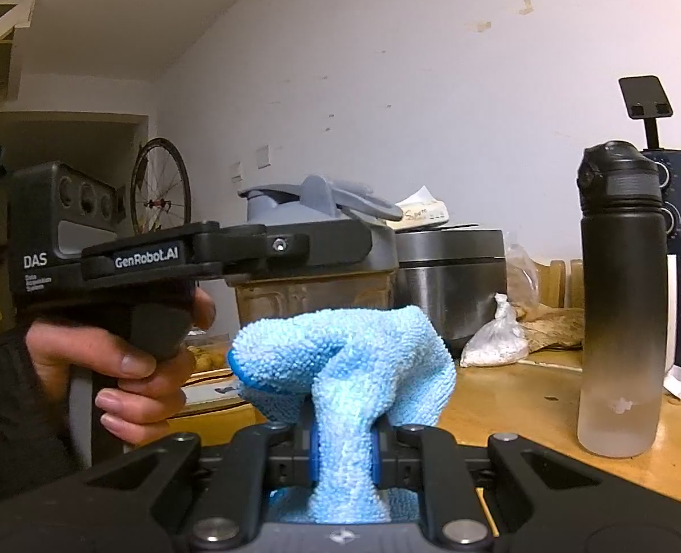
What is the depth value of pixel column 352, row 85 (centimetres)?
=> That's 138.2 centimeters.
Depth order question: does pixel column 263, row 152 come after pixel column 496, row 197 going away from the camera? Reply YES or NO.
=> YES.
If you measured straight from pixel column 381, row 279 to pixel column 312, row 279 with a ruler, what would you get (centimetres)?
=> Roughly 3.6 centimeters.
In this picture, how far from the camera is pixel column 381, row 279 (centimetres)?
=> 20.8 centimeters from the camera.
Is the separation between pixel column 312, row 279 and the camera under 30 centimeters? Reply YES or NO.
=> YES.
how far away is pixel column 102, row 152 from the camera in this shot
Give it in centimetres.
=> Roughly 307.6 centimeters from the viewpoint.
